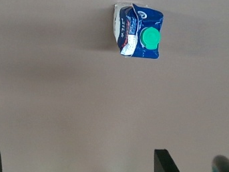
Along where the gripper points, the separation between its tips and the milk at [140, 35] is 25.5 cm.
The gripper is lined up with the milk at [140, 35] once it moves 8.5 cm right and 6.9 cm up.
